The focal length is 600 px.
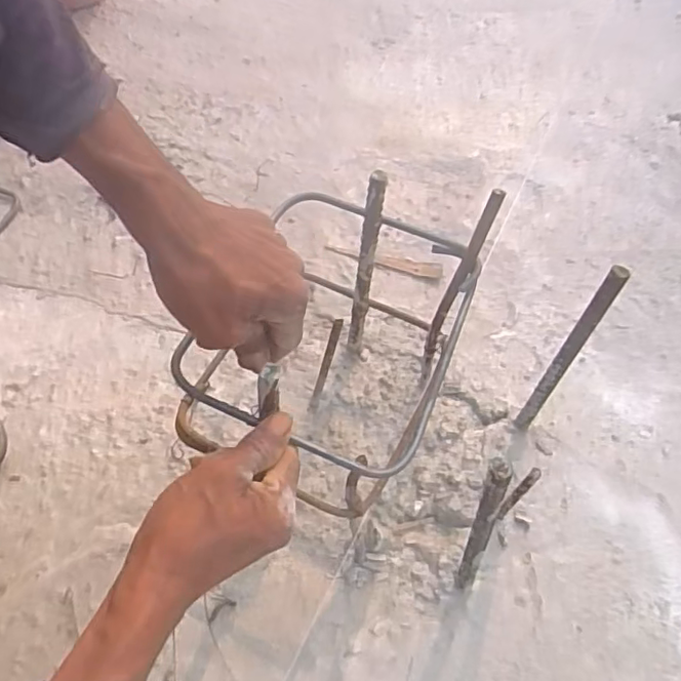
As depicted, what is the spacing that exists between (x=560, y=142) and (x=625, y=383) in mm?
436

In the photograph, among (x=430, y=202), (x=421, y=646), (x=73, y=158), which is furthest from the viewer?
(x=430, y=202)

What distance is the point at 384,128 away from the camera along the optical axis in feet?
2.99

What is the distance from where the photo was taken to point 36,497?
0.55 metres

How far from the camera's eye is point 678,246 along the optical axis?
0.82 m

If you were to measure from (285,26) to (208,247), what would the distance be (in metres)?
0.90

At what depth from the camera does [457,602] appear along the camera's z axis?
0.52 metres

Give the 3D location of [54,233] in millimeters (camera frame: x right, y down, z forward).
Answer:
(-358, -134, 752)

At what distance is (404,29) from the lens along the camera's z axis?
116.0 centimetres

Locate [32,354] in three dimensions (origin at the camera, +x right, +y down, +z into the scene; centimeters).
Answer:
(-33.1, 1.5, 64.4)

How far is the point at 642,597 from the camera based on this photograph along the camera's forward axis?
0.54m

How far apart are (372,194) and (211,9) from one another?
0.82m

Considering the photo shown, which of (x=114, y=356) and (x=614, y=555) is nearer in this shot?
(x=614, y=555)

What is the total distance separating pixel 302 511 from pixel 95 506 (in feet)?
0.62

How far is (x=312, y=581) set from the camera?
20.70 inches

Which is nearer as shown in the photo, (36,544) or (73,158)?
(73,158)

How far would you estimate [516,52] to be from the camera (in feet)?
3.60

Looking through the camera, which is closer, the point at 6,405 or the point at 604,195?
the point at 6,405

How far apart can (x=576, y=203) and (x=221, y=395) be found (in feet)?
1.90

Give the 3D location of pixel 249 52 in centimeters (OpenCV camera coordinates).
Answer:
(-15.4, -48.9, 101.9)

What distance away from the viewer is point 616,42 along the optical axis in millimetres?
1199

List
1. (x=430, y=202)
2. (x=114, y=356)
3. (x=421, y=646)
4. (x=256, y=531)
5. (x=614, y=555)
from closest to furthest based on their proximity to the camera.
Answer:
1. (x=256, y=531)
2. (x=421, y=646)
3. (x=614, y=555)
4. (x=114, y=356)
5. (x=430, y=202)

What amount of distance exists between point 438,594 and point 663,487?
26.2 cm
